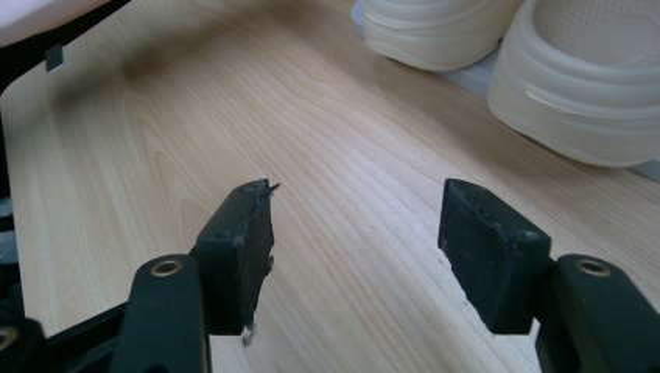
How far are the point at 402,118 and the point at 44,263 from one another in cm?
27.0

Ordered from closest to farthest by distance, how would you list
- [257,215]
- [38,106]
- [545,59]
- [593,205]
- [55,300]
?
[257,215]
[545,59]
[593,205]
[55,300]
[38,106]

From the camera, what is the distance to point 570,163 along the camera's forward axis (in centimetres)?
17.3

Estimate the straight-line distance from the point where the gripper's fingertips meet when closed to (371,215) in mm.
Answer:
79

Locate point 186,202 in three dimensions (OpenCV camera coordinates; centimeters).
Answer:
(-9.8, 1.1, 23.0)

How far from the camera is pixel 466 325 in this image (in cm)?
15.1

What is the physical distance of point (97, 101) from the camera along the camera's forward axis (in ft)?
1.050

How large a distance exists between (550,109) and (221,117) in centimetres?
21.5

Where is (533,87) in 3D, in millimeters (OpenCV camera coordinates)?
(84, -41, 139)

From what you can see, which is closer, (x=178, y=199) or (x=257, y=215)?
(x=257, y=215)

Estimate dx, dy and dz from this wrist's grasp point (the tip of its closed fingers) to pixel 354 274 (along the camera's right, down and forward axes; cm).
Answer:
(0.4, 3.9, 6.4)

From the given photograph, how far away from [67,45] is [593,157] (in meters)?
0.513

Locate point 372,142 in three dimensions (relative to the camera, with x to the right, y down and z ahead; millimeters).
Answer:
(27, -28, 213)

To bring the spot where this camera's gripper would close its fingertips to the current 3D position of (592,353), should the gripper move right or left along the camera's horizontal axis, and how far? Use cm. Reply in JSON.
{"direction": "right", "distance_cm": 3.1}

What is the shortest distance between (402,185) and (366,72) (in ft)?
0.319

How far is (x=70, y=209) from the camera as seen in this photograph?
0.851 ft

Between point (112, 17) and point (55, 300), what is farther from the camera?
point (112, 17)

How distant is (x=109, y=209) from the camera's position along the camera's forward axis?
9.75 inches

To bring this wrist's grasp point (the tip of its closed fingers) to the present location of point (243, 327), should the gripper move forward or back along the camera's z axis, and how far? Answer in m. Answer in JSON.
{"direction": "back", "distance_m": 0.038}

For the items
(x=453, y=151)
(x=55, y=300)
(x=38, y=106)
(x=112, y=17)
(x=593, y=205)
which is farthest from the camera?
(x=112, y=17)

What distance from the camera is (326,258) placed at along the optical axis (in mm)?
184

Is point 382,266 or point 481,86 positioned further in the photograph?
point 481,86

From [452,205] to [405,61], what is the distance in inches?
5.40

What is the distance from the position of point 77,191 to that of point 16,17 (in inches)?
5.07

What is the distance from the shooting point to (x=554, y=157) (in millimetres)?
177

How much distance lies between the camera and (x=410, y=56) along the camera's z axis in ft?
0.653

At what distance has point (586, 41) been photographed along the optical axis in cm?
15.9
